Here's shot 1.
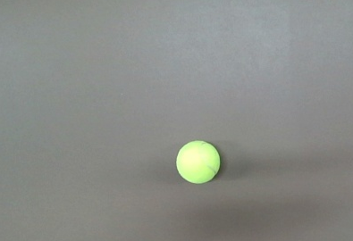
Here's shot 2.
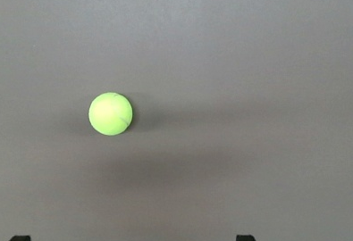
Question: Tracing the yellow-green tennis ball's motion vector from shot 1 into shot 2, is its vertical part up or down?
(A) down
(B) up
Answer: B

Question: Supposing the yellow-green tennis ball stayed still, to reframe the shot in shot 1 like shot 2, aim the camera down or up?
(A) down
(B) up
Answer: A

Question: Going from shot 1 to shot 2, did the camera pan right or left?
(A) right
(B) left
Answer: A

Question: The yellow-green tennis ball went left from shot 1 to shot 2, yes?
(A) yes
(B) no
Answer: A

